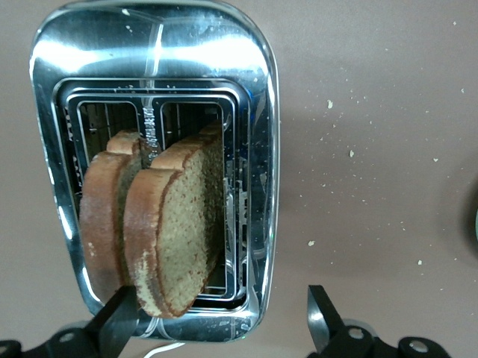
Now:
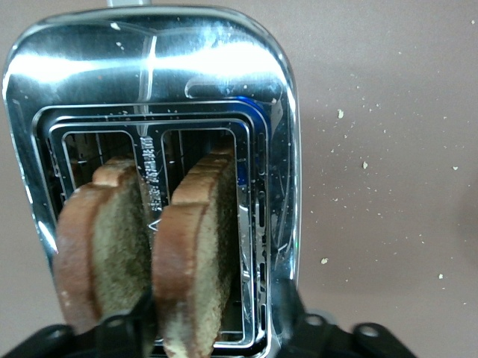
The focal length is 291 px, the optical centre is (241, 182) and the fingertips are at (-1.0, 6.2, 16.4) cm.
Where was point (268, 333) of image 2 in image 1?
[247, 287]
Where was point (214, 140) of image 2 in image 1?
[210, 122]
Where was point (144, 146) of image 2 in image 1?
[146, 115]
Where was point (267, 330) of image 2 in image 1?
[246, 285]
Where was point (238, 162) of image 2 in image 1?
[225, 132]
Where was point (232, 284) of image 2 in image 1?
[218, 256]
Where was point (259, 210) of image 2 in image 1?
[242, 176]
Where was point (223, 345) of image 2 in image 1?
[207, 298]
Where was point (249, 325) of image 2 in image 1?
[231, 280]
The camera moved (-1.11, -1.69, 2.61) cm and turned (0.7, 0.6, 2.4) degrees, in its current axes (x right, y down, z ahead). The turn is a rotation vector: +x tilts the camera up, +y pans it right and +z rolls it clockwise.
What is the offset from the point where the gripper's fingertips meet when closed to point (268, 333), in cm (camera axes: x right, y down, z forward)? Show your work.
In image 1: (247, 287)
Lens distortion: small
With the camera's turn undone = (247, 287) rotated by (-0.7, -0.6, -2.4) degrees = (248, 291)
Shift in y = 291 - 333 = -42 px
Pixels from centre = 291 - 182 = 109 px
Depth = (focal length * move down - pixels from centre * move ahead) / shift = (291 * (-1.69) - 109 * 2.61) / (-42) = (-491.79 - 284.49) / (-42) = -776.28 / (-42) = 18.5 cm
Right of the camera = (x - centre x) * depth / focal length = (268 - 241) * 18.5 / 291 = 1.7 cm
Down from the camera = (y - centre y) * depth / focal length = (333 - 182) * 18.5 / 291 = 9.6 cm
Offset = (right, down, depth) - fingertips = (1.7, 9.6, 18.5) - (-1.0, 6.2, 16.4) = (2.7, 3.4, 2.1) cm
Would closing now pinch that exact spot? no
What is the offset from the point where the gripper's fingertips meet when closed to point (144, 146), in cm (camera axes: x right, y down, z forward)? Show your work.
In image 1: (146, 115)
Lens distortion: small
With the camera's turn undone = (146, 115) rotated by (-0.7, -0.6, -2.4) degrees = (140, 123)
Shift in y = 123 - 146 = -23 px
Pixels from centre = 123 - 182 = -59 px
Depth = (focal length * move down - pixels from centre * move ahead) / shift = (291 * (-1.69) - (-59) * 2.61) / (-23) = (-491.79 - (-153.99)) / (-23) = -337.8 / (-23) = 14.7 cm
Right of the camera = (x - centre x) * depth / focal length = (144 - 241) * 14.7 / 291 = -4.9 cm
Down from the camera = (y - centre y) * depth / focal length = (146 - 182) * 14.7 / 291 = -1.8 cm
Offset = (right, down, depth) - fingertips = (-4.9, -1.8, 14.7) - (-1.0, 6.2, 16.4) = (-3.9, -8.0, -1.7) cm
Would closing now pinch that exact spot? no
